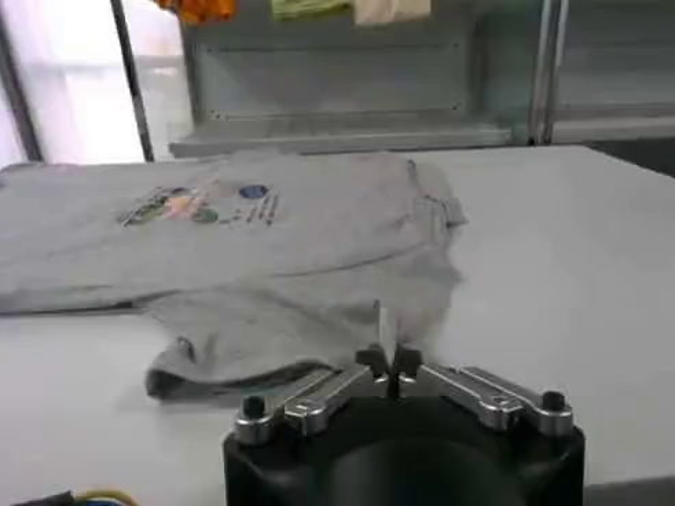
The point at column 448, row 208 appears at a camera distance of 43.6 cm.
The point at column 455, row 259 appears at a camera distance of 33.7 cm.
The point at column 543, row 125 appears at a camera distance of 110.0 cm.
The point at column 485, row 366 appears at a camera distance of 21.9 cm.
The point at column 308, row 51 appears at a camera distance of 147.8 cm.
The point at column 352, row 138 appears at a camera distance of 121.3 cm.
